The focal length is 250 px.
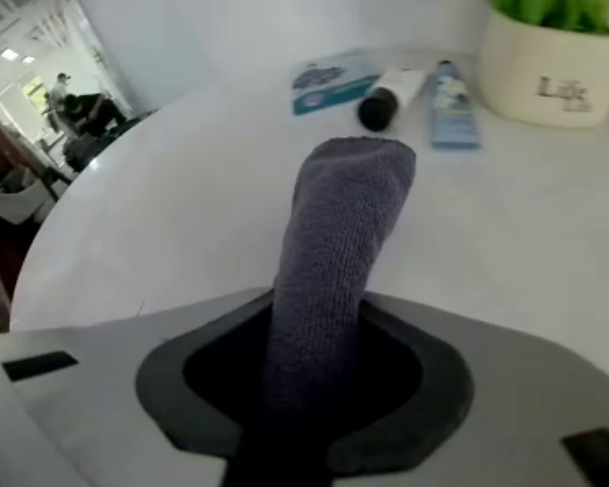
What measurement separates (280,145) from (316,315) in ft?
0.61

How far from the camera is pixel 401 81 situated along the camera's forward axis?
181mm

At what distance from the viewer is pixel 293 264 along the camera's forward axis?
9.3cm

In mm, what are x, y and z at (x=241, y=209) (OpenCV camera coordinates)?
(-51, -27, 198)

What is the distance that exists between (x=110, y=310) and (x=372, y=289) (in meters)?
0.21

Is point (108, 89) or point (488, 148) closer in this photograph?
point (488, 148)

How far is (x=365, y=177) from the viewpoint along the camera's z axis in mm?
99

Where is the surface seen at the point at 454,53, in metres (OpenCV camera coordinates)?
(0.186, -0.216, 0.211)

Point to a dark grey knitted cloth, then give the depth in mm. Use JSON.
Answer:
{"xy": [339, 223], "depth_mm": 94}

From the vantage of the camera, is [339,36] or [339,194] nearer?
[339,194]

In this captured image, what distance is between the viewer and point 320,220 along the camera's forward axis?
0.315 feet

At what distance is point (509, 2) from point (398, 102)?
122 millimetres

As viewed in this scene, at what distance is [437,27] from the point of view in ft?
0.64

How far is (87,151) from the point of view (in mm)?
2039

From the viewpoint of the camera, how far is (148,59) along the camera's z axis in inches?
35.76

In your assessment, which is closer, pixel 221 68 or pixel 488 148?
pixel 488 148

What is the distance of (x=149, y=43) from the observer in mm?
744

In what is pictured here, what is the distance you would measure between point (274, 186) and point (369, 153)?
10.8 centimetres
